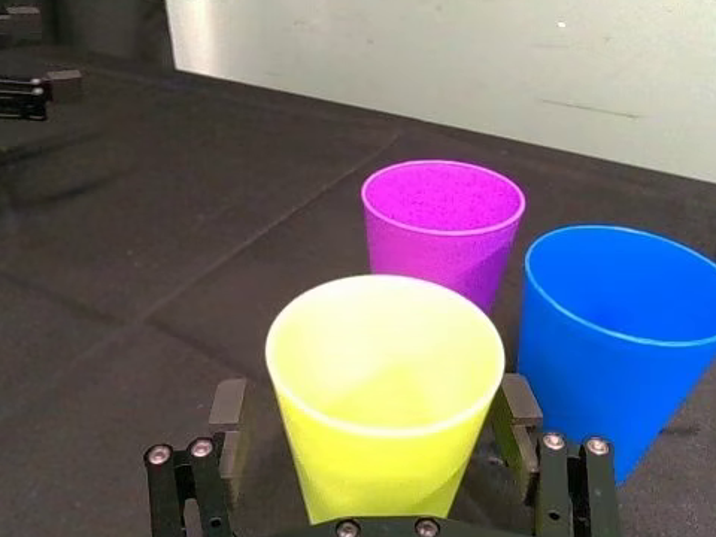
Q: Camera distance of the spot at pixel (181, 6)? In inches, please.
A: Approximately 39.4 in
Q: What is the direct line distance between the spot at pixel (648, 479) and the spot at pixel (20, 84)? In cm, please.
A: Approximately 36.3 cm
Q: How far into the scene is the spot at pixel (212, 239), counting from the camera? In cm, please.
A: Approximately 36.1 cm
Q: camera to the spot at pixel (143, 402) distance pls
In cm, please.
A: Approximately 24.7 cm
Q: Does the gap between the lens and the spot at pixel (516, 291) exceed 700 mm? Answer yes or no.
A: No
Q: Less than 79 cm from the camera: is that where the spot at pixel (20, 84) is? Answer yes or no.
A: Yes
